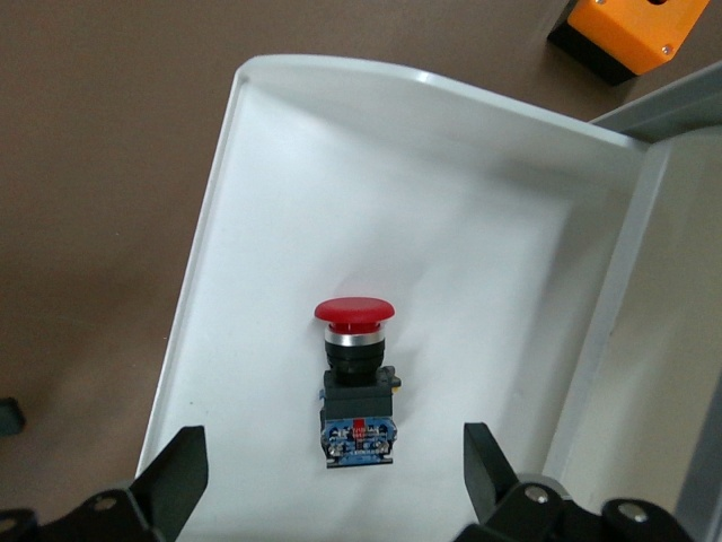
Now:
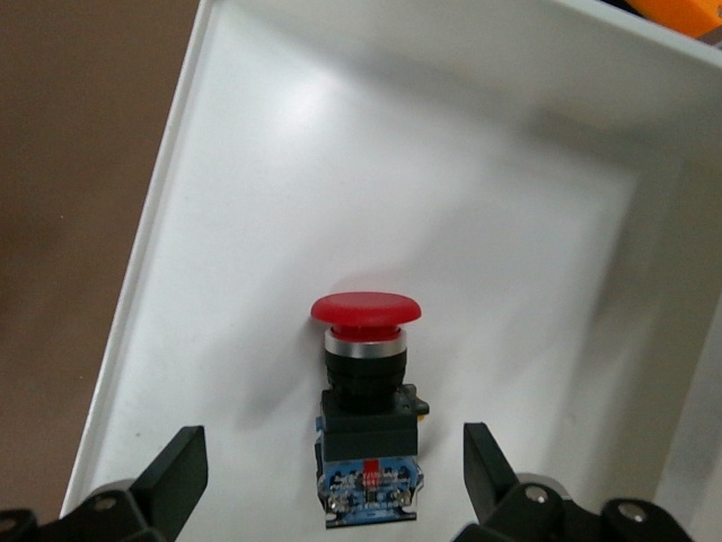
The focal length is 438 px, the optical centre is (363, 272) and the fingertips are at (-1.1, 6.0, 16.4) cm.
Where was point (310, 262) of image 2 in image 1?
[314, 274]
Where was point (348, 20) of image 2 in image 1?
[340, 96]
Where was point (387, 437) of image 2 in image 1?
[370, 403]
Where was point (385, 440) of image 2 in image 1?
[369, 405]
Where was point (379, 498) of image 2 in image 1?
[365, 447]
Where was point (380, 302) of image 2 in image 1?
[365, 304]
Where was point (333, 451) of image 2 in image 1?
[331, 413]
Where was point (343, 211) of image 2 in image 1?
[338, 236]
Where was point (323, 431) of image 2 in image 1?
[324, 399]
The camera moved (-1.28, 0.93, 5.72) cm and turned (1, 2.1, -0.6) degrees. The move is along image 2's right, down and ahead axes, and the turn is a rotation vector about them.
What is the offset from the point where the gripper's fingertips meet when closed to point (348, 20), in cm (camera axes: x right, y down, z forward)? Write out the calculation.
In image 1: (340, 96)
Lens distortion: small
Corrected for the turn = (340, 96) rotated by (-1, -2.1, 0.6) degrees = (326, 104)
Shift in y = 104 - 20 = 84 px
Pixels from centre = 104 - 272 = -168 px
Depth = (focal length · move down - pixels from centre · move ahead) / shift = (438 · 0.93 - (-168) · 5.72) / 84 = (407.34 - (-960.96)) / 84 = 1368.3 / 84 = 16.3 cm
Right of the camera = (x - centre x) · depth / focal length = (348 - 363) · 16.3 / 438 = -0.6 cm
Down from the camera = (y - centre y) · depth / focal length = (20 - 272) · 16.3 / 438 = -9.4 cm
Offset = (right, down, depth) - fingertips = (-0.6, -9.4, 16.3) - (-1.1, 6.0, 16.4) = (0.5, -15.4, -0.1) cm
Would closing now pinch that exact spot? no
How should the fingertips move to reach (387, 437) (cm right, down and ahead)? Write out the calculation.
In image 1: (370, 403)
Lens distortion: small
Corrected for the turn = (370, 403) rotated by (-1, -2.1, 0.6) degrees = (353, 411)
Shift in x = 353 - 387 = -34 px
Pixels from centre = 353 - 363 = -10 px
Depth = (focal length · move right - pixels from centre · move ahead) / shift = (438 · (-1.28) - (-10) · 5.72) / (-34) = (-560.64 - (-57.2)) / (-34) = -503.44 / (-34) = 14.8 cm
Right of the camera = (x - centre x) · depth / focal length = (387 - 363) · 14.8 / 438 = 0.8 cm
Down from the camera = (y - centre y) · depth / focal length = (437 - 272) · 14.8 / 438 = 5.6 cm
Offset = (right, down, depth) - fingertips = (0.8, 5.6, 14.8) - (-1.1, 6.0, 16.4) = (1.9, -0.4, -1.6) cm
Would closing now pinch that exact spot? yes
